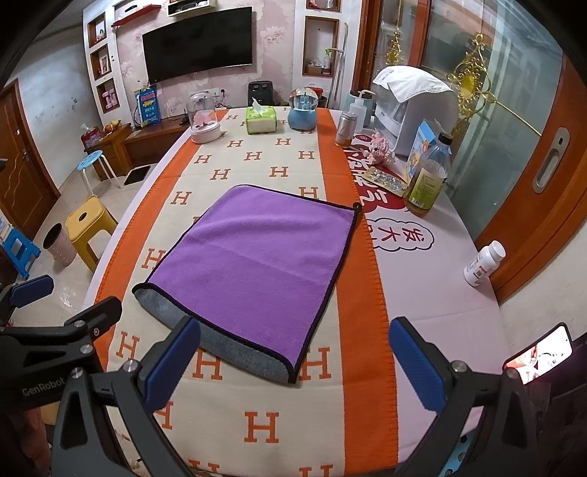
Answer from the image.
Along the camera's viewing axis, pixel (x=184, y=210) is 445 mm out.
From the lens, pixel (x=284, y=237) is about 402 mm away.
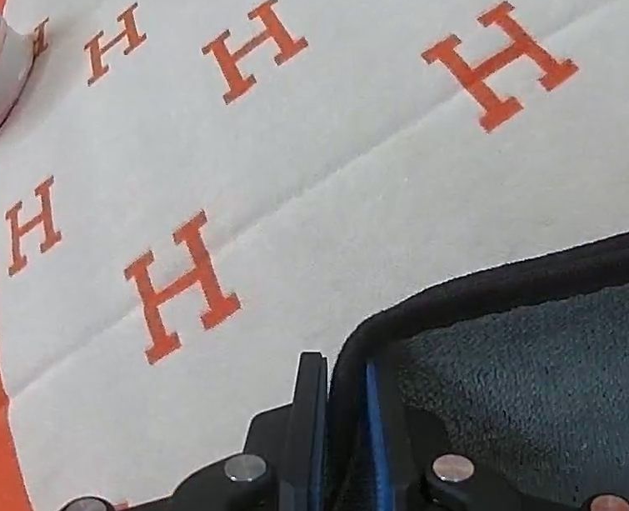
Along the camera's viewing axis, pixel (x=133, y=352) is 192 mm out.
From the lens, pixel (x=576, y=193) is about 146 mm away.
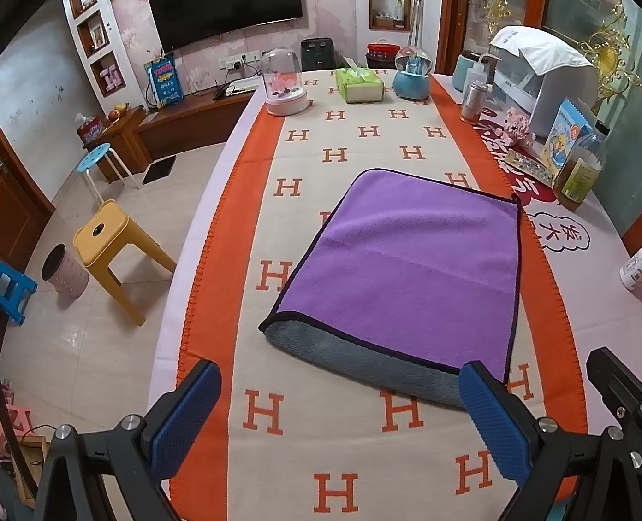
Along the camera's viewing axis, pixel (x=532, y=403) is 235 mm out.
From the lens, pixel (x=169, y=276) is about 1333 mm away.
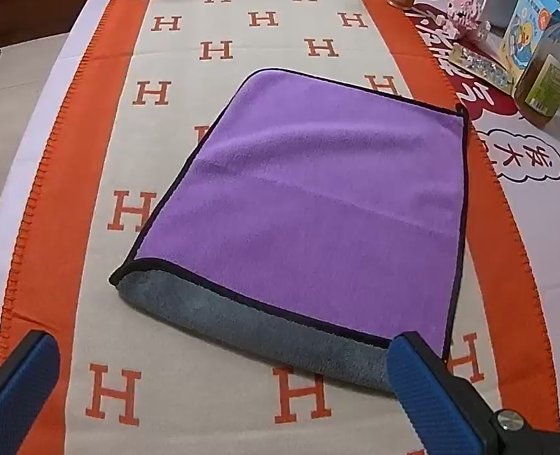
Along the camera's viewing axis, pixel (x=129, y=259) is 328 mm out.
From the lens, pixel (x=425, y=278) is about 346 mm away.
